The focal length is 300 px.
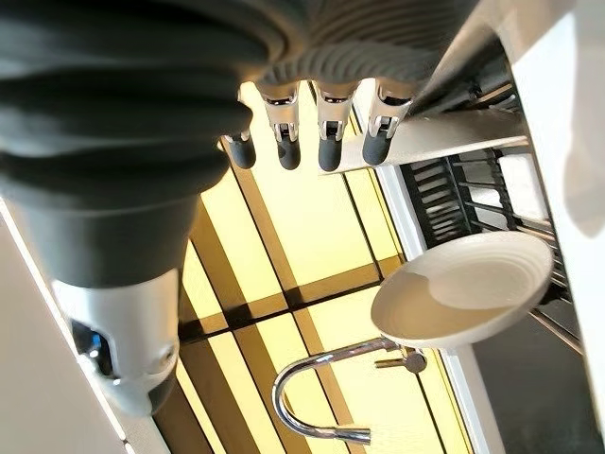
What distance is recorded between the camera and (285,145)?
162 mm

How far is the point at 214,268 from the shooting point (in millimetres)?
829

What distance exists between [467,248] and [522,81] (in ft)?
1.046

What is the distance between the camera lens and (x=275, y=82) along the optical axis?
93mm

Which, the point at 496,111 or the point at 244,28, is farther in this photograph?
the point at 496,111

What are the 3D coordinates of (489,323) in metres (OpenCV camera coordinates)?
(0.136, 0.056, 0.207)

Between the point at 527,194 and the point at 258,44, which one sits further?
the point at 527,194

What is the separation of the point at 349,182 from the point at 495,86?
0.572 meters

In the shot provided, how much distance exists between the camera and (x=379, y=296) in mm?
386

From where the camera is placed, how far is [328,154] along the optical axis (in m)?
0.169

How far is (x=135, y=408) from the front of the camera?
0.075 m

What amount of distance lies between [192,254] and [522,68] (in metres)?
0.820

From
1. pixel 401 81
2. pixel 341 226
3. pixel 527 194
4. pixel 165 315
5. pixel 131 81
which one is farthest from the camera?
pixel 341 226

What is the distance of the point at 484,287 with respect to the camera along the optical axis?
1.004ft

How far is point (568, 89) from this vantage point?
7.4 centimetres

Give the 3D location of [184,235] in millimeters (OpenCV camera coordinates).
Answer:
(-22, -2, 63)

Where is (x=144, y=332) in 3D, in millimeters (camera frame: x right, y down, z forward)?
(-31, 19, 64)

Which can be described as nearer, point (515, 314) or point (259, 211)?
point (515, 314)

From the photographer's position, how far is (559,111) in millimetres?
80

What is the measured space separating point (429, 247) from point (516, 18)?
1.702 feet

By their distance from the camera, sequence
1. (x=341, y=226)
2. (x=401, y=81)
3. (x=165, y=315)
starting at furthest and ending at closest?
1. (x=341, y=226)
2. (x=401, y=81)
3. (x=165, y=315)

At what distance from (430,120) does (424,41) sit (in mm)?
137

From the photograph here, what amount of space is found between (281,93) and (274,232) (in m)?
0.683
